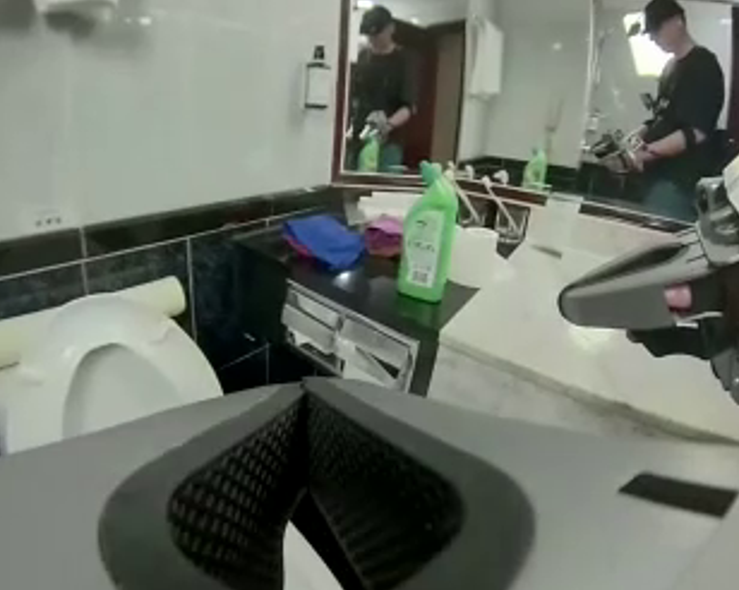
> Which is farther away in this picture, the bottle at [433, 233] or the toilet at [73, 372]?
the bottle
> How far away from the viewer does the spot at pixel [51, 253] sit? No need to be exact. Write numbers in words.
four hundred ninety-eight millimetres
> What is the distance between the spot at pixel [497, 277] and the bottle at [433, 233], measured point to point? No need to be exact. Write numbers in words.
two hundred forty-seven millimetres
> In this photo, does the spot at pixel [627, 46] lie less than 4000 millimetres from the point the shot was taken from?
yes
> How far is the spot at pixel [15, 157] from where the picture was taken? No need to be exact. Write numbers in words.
three hundred eighty-five millimetres
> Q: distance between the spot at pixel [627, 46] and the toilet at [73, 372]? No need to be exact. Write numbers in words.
two thousand nine hundred forty millimetres
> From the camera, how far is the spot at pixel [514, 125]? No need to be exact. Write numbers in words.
two thousand one hundred sixty-five millimetres
